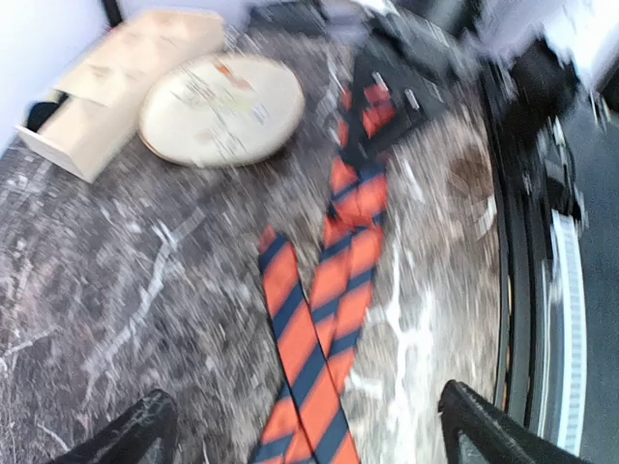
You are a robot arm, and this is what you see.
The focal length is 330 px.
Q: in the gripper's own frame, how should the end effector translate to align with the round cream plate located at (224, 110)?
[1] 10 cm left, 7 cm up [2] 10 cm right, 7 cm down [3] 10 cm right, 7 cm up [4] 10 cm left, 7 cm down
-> [1]
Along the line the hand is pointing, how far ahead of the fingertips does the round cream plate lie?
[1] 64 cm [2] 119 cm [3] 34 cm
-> [3]
